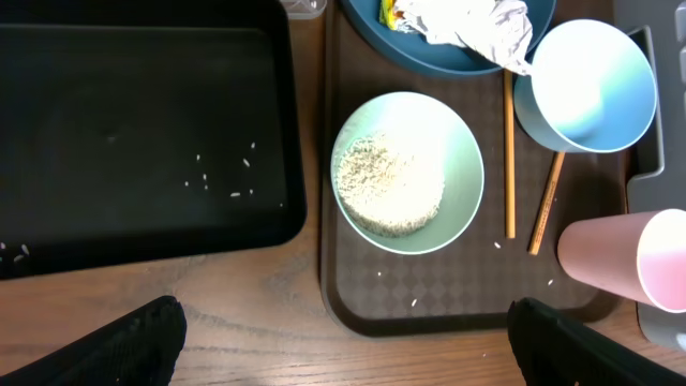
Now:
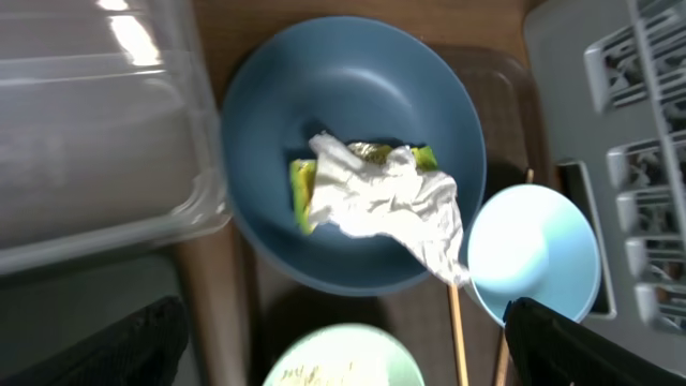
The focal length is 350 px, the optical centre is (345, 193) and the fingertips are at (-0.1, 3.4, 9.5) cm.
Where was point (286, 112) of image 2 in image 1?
out of view
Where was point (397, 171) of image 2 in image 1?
out of view
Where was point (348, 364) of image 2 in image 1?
[411, 153]
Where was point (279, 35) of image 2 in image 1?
out of view
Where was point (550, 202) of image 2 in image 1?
[613, 47]
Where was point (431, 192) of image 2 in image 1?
[503, 12]
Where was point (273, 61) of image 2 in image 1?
out of view
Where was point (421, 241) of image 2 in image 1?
[492, 43]
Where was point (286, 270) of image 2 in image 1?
[370, 35]
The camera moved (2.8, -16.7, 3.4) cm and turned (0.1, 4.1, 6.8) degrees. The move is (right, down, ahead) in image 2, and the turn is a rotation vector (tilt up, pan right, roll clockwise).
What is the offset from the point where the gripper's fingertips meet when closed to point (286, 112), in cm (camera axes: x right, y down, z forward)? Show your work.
Same point in image 1: out of view, so can't triangulate
Estimated depth ≈ 27.7 cm
Right of the camera = (x - centre x) * depth / focal length = (286 - 345) * 27.7 / 350 = -4.7 cm
Down from the camera = (y - centre y) * depth / focal length = (112 - 193) * 27.7 / 350 = -6.4 cm
Offset = (right, down, depth) - fingertips = (-4.7, -6.4, 27.7) - (-0.1, 3.4, 9.5) = (-4.6, -9.8, 18.2) cm
Between the fingers? no
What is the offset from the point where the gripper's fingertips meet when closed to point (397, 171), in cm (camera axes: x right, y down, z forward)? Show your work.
Same point in image 1: out of view, so can't triangulate
Estimated depth ≈ 26.0 cm
Right of the camera = (x - centre x) * depth / focal length = (397 - 345) * 26.0 / 350 = 3.9 cm
Down from the camera = (y - centre y) * depth / focal length = (171 - 193) * 26.0 / 350 = -1.6 cm
Offset = (right, down, depth) - fingertips = (3.9, -1.6, 26.0) - (-0.1, 3.4, 9.5) = (4.0, -5.0, 16.5) cm
Between the fingers? no
